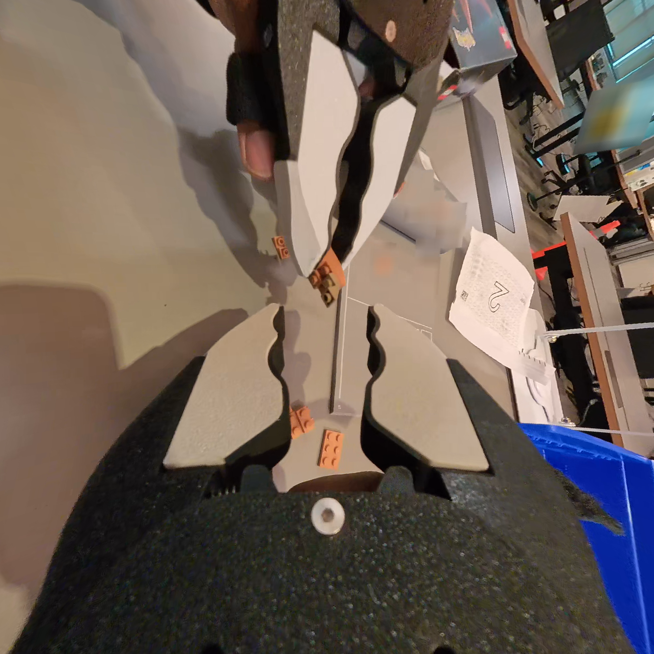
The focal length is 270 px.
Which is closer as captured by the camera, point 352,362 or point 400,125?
point 400,125

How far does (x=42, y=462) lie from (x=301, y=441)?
0.413ft

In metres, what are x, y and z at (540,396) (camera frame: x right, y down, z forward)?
(0.318, 0.103, 0.409)

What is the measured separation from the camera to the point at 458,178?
1.327 feet

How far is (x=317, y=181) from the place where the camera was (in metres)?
0.119

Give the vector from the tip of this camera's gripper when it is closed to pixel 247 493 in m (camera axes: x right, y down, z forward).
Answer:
(-0.015, 0.042, -0.091)

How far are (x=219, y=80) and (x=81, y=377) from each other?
218 mm

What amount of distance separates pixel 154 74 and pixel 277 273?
0.143 m

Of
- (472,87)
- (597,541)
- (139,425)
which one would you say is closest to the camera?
(139,425)

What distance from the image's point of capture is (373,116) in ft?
0.409

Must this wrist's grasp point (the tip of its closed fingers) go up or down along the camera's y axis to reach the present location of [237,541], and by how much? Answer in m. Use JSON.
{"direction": "down", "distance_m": 0.046}

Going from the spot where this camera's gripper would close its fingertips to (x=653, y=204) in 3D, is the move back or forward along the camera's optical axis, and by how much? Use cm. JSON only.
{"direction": "forward", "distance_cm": 344.2}

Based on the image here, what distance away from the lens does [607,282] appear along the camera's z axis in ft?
5.305

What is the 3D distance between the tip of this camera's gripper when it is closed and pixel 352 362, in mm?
88

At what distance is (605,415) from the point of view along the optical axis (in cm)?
125.2

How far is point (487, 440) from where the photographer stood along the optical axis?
6.8 centimetres

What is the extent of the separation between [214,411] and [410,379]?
5.8 cm

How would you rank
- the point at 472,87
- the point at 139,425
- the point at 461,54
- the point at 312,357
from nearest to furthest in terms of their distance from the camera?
the point at 139,425 → the point at 312,357 → the point at 461,54 → the point at 472,87

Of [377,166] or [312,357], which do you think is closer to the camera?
[377,166]

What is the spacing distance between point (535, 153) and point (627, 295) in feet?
7.370

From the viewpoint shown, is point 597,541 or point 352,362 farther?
point 597,541

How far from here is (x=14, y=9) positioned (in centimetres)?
13.8

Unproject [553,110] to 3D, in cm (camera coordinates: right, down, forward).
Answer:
(344.2, -329.2, 417.9)

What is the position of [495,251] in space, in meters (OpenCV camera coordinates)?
(0.222, -0.099, 0.362)

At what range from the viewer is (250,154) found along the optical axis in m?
0.120

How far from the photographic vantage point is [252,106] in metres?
0.112

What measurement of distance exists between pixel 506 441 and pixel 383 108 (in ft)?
0.466
